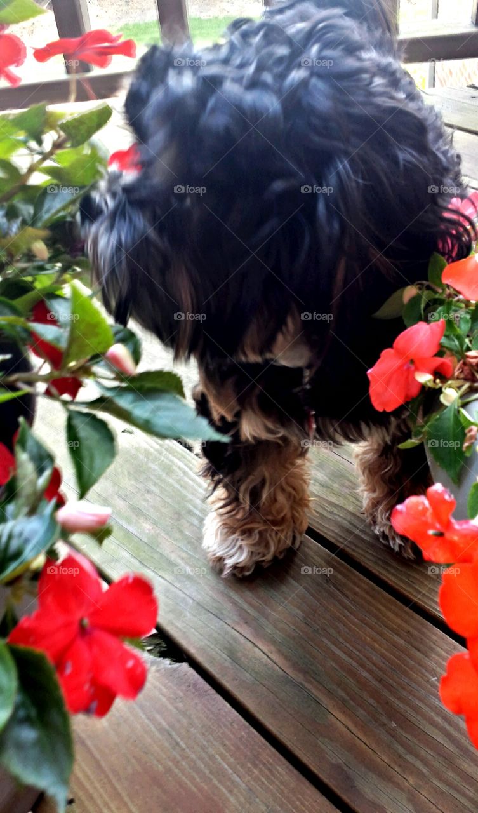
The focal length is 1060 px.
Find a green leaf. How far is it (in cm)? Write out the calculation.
Position in the image: (154, 414)
Opposite edges: (77, 404), (228, 438)
Apparent size = sqrt((228 - 77)**2 + (438 - 404)**2) = 155 px
Real size ~ 5.0 cm
Distance from the camera = focal length * real size / apparent size = 1060 * 5.0 / 155 = 34.2 cm
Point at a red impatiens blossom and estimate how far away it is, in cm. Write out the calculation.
Position in the image: (89, 632)
Opposite edges: (68, 554), (109, 708)
Apparent size = sqrt((109 - 68)**2 + (708 - 554)**2) = 159 px
Real size ~ 5.1 cm
Distance from the camera = focal length * real size / apparent size = 1060 * 5.1 / 159 = 34.0 cm
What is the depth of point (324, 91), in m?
0.46
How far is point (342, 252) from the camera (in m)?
0.47
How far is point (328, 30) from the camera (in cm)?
50.3
